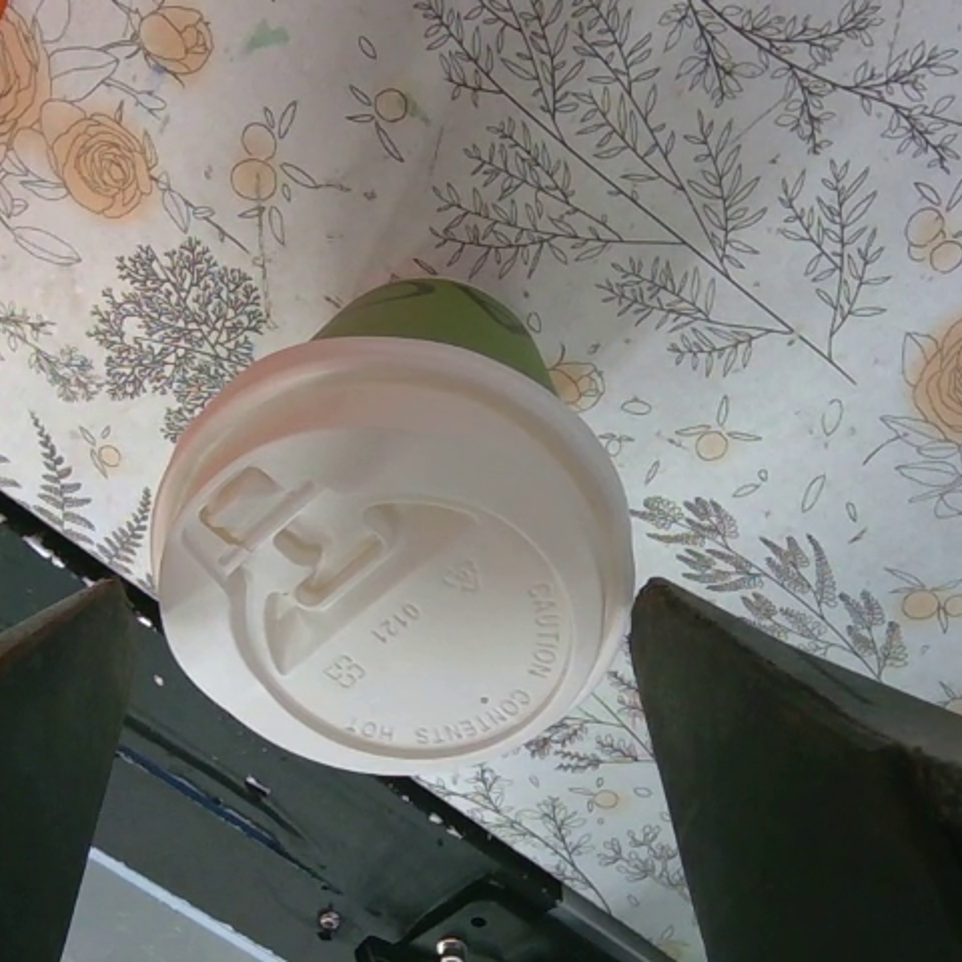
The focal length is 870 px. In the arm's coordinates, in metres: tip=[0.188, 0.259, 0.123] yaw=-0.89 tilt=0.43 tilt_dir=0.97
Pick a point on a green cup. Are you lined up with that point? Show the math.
Green cup: pixel (427, 309)
Where the gripper would land: (381, 592)
Offset right in the picture: about 0.000 m
Offset up in the picture: about 0.027 m
Picture right, in the arm's axes = (cos(yaw), sin(yaw)) = (cos(-0.89), sin(-0.89)) = (0.629, -0.777)
Picture up, in the arm's axes = (-sin(yaw), cos(yaw)) = (0.777, 0.629)
Move = offset right * picture right + offset up * picture up = 0.000 * (0.629, -0.777) + 0.027 * (0.777, 0.629) = (0.021, 0.017) m
Goal = tip + move = (0.188, 0.259) + (0.021, 0.017) = (0.209, 0.276) m
Length of the move = sqrt(0.021^2 + 0.017^2) = 0.027 m
Lined up (within 0.02 m)? 0.027 >= 0.02, so no
